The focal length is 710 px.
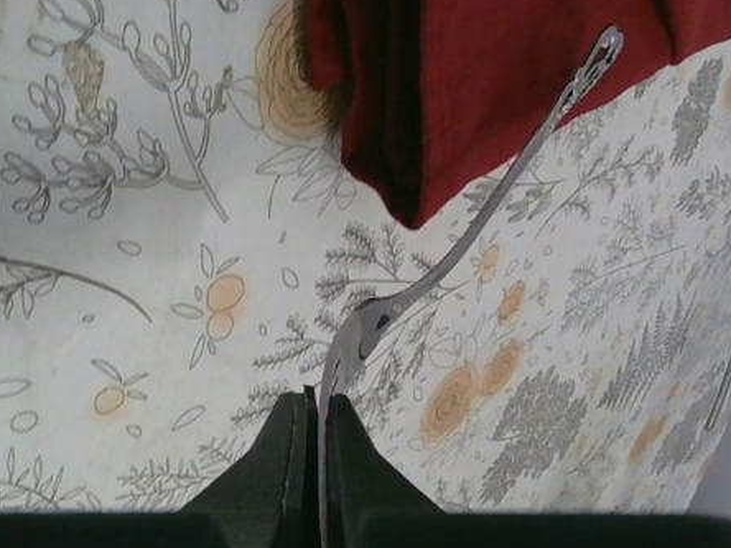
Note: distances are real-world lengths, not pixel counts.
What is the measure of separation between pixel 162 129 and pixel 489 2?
100 millimetres

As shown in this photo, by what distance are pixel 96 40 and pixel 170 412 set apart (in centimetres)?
10.2

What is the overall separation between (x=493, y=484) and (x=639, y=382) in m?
0.200

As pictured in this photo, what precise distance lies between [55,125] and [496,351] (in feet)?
0.785

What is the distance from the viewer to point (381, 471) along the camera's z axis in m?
0.098

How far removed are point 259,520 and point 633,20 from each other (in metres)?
0.253

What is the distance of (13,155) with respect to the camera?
0.461 feet

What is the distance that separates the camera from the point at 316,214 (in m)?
0.213

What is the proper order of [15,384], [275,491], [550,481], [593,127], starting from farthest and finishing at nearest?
[550,481], [593,127], [15,384], [275,491]

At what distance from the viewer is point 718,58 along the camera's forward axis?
408 millimetres

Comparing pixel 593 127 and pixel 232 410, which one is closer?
pixel 232 410

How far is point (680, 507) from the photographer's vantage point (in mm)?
897

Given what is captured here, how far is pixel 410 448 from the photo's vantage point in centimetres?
31.1

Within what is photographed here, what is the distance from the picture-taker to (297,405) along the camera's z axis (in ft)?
0.432

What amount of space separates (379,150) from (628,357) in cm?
35.5

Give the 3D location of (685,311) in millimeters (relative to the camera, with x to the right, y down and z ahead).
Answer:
(248, 30, 559)

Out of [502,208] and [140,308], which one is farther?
[502,208]

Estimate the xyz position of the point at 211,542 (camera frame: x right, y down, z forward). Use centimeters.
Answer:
(-0.9, 1.5, 3.8)

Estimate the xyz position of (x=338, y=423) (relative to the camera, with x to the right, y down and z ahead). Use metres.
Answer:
(-0.005, 0.025, 0.118)

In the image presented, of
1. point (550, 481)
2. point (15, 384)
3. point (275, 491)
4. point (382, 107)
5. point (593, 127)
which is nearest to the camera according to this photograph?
point (275, 491)

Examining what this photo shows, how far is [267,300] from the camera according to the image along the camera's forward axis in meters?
0.210

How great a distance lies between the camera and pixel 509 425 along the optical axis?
1.262ft
